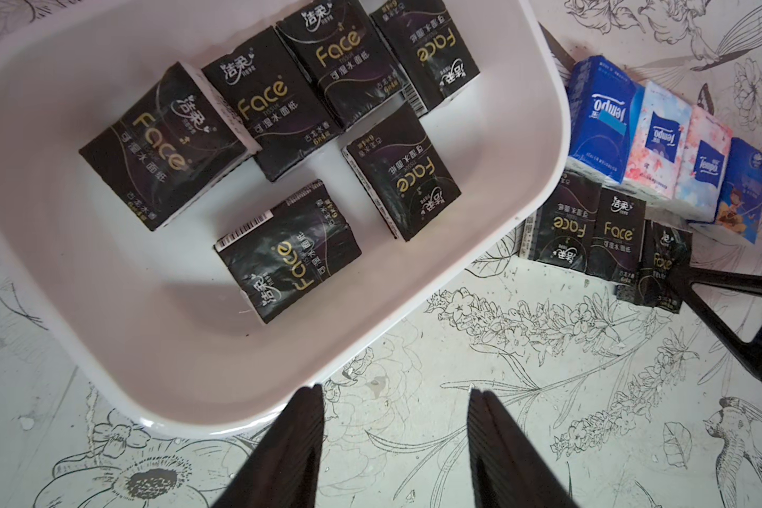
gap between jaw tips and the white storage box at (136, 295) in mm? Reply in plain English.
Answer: roughly 149 millimetres
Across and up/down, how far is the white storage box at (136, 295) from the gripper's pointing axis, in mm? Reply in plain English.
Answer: Shift 126 millimetres left and 26 millimetres down.
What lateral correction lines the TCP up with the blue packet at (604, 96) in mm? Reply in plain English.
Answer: 144 millimetres right.
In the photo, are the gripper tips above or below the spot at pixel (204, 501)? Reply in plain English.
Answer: The gripper tips appear above the spot at pixel (204, 501) in the photo.
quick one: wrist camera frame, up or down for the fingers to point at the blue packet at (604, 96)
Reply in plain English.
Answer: Move the hand up.
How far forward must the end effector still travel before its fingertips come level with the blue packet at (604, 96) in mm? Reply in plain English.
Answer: Roughly 192 millimetres.
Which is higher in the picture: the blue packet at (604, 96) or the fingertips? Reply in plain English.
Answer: The blue packet at (604, 96) is higher in the picture.
